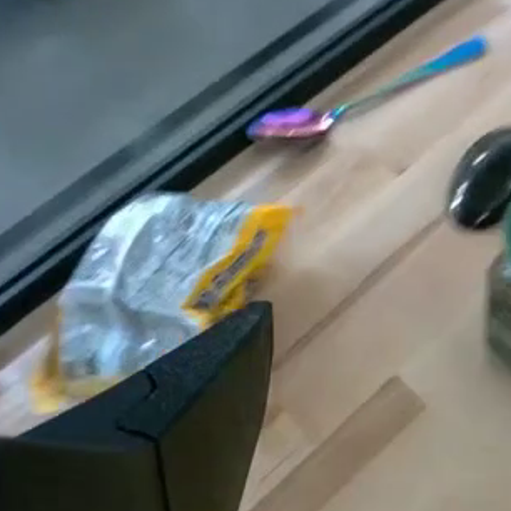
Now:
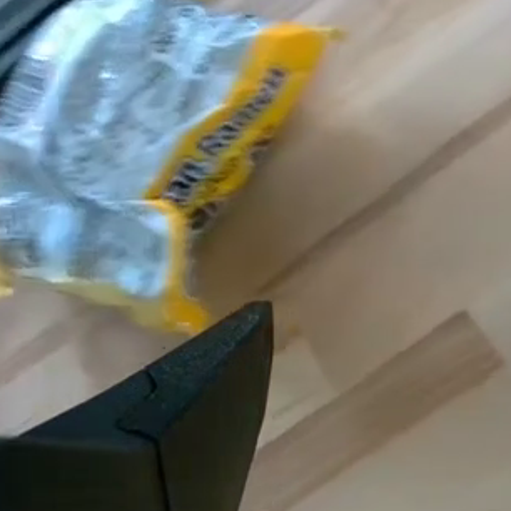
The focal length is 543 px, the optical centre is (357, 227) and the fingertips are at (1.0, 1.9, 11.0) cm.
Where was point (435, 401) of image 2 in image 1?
[383, 440]
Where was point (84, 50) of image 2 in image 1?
[140, 229]
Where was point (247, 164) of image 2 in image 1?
[243, 293]
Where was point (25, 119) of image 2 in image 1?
[100, 272]
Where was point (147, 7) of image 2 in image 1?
[178, 203]
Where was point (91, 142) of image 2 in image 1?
[146, 280]
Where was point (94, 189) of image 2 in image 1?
[147, 307]
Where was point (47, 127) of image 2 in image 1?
[118, 272]
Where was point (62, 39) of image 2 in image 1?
[124, 224]
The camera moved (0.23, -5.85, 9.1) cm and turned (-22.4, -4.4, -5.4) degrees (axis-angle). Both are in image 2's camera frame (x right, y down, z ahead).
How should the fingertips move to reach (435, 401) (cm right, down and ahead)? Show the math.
Match in image 1: (383, 440)
Lens distortion: small
Without the rotation = (383, 440) rotated by (22.4, 4.4, 5.4) degrees = (413, 222)
Shift in y = 222 − 401 = -179 px
Pixels from centre = 222 − 227 = -5 px
Depth = (focal length × move down − pixels from centre × move ahead) ÷ shift = (543 × (-5.85) − (-5) × 9.1) ÷ (-179) = (-3176.55 − (-45.5)) ÷ (-179) = -3131.05 ÷ (-179) = 17.5 cm
Right of the camera = (x − centre x) × depth ÷ focal length = (435 − 357) × 17.5 ÷ 543 = 2.5 cm
Down from the camera = (y − centre y) × depth ÷ focal length = (401 − 227) × 17.5 ÷ 543 = 5.6 cm
From the fingertips = (right, down, depth) − fingertips = (2.5, 5.6, 17.5) − (1.0, 1.9, 11.0) = (1.5, 3.7, 6.5) cm
Is that point where the fingertips would close? no
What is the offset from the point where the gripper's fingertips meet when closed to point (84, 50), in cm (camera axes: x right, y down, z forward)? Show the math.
Match in image 1: (140, 229)
Lens distortion: small
Without the rotation = (140, 229) rotated by (22.4, 4.4, 5.4) degrees = (182, -12)
Shift in x = 182 − 84 = 98 px
Pixels from centre = 182 − 357 = -175 px
Depth = (focal length × move right − pixels from centre × move ahead) ÷ shift = (543 × 0.23 − (-175) × 9.1) ÷ 98 = (124.89 − (-1592.5)) ÷ 98 = 1717.39 ÷ 98 = 17.5 cm
Right of the camera = (x − centre x) × depth ÷ focal length = (84 − 357) × 17.5 ÷ 543 = -8.8 cm
Down from the camera = (y − centre y) × depth ÷ focal length = (50 − 227) × 17.5 ÷ 543 = -5.7 cm
From the fingertips = (right, down, depth) − fingertips = (-8.8, -5.7, 17.5) − (1.0, 1.9, 11.0) = (-9.8, -7.6, 6.5) cm
Is that point where the fingertips would close? no
